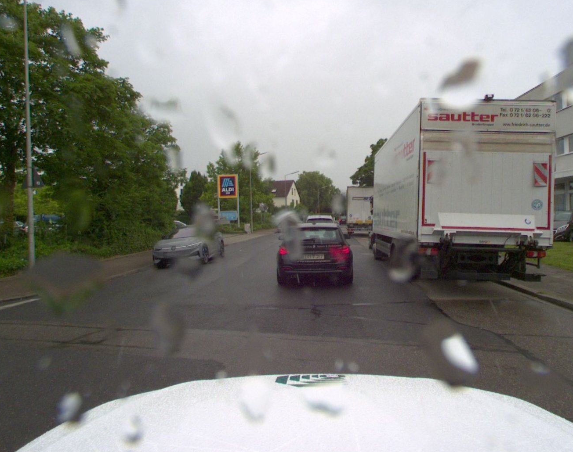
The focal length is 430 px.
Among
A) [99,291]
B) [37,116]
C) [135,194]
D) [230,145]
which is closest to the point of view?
[99,291]

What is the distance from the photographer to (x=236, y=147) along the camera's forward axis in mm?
57172

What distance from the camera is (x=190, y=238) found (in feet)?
51.5

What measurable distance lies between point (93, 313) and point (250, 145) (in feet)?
164

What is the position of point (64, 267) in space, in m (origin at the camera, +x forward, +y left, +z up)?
(14.60, 7.39, -1.37)

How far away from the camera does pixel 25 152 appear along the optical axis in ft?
49.7

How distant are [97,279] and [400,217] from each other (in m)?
8.61

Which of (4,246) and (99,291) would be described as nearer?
(99,291)

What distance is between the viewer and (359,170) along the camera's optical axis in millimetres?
63738

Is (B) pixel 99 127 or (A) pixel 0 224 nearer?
(A) pixel 0 224

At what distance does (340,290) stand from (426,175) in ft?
9.81

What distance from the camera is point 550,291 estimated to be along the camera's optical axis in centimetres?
831

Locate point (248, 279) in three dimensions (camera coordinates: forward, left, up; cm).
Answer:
(1076, 95, -132)

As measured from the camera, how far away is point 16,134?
14.6 m

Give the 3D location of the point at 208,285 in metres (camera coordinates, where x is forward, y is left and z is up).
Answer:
(10.13, 1.81, -1.35)

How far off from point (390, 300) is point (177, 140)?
78.4 feet

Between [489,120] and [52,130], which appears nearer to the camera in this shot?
[489,120]

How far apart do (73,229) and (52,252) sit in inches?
172

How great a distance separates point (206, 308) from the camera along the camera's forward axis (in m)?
7.58

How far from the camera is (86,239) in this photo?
1824 centimetres

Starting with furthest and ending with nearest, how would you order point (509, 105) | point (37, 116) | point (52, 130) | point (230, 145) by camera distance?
point (230, 145) → point (52, 130) → point (37, 116) → point (509, 105)

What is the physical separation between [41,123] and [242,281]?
897cm

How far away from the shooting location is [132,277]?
12.4 meters
